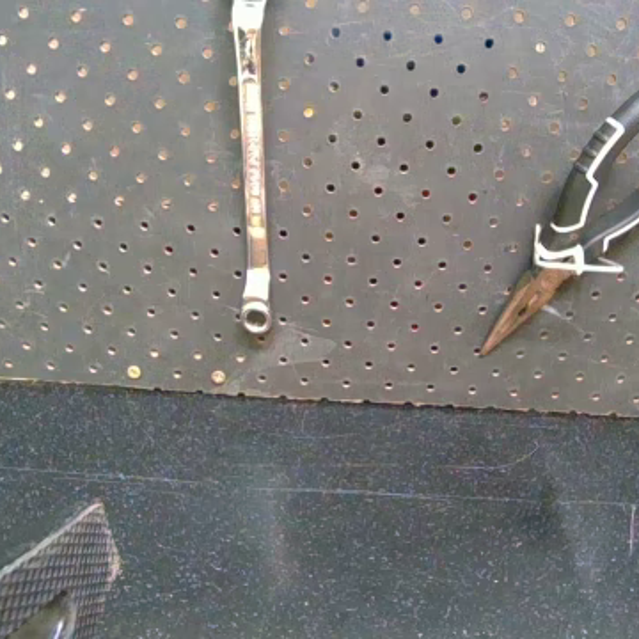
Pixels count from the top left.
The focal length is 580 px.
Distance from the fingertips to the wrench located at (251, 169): 244 mm.
